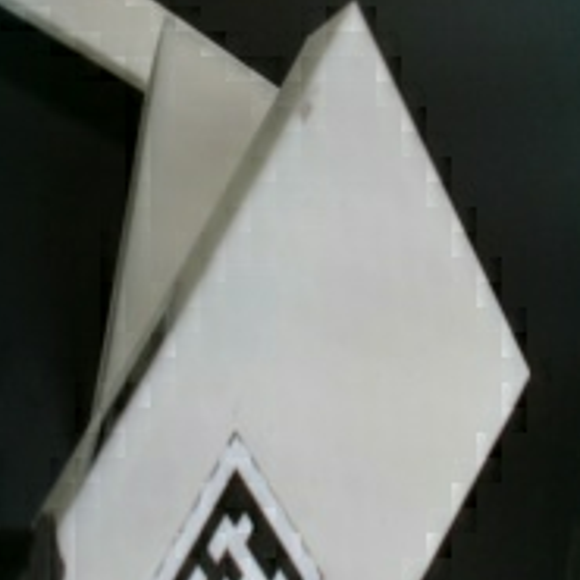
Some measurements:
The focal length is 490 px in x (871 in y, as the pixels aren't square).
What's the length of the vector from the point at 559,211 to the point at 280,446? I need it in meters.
~0.286 m
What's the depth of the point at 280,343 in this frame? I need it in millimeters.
~92 mm
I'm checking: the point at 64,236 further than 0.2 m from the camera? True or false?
true
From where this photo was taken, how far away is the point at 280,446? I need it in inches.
~3.7 in
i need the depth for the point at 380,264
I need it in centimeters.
~9.5 cm
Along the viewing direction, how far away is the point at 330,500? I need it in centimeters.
~9.6 cm
